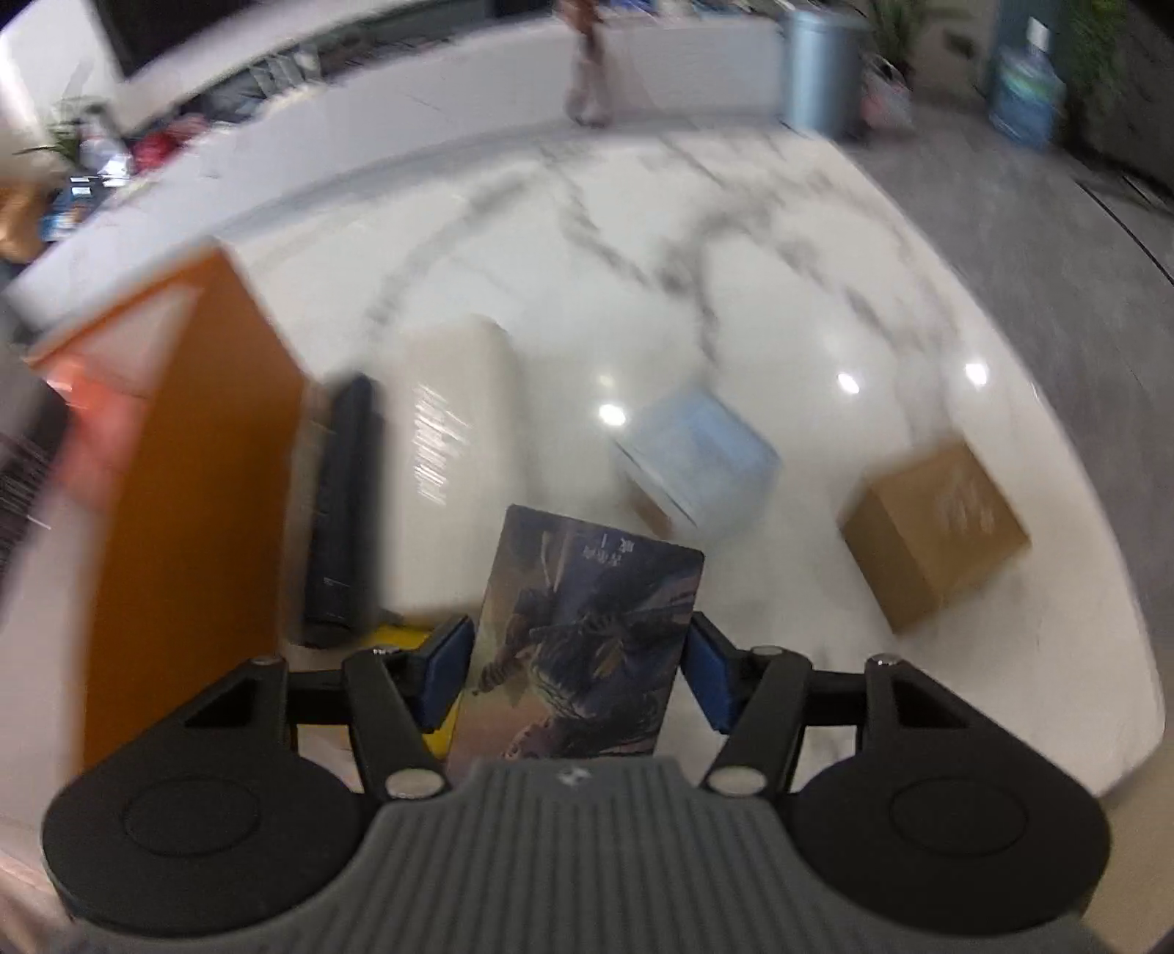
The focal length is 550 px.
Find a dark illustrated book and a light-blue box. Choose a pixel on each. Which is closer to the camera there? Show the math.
Dark illustrated book: at (580, 661), depth ≈ 12.3 cm
Light-blue box: at (698, 456), depth ≈ 19.8 cm
Depths: 12.3 < 19.8
Closer: dark illustrated book
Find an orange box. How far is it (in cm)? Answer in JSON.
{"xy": [191, 500], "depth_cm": 17.1}
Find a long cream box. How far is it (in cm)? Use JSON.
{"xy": [459, 434], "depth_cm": 23.6}
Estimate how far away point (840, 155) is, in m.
0.390
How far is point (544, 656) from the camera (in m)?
0.124
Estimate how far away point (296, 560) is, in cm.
23.6
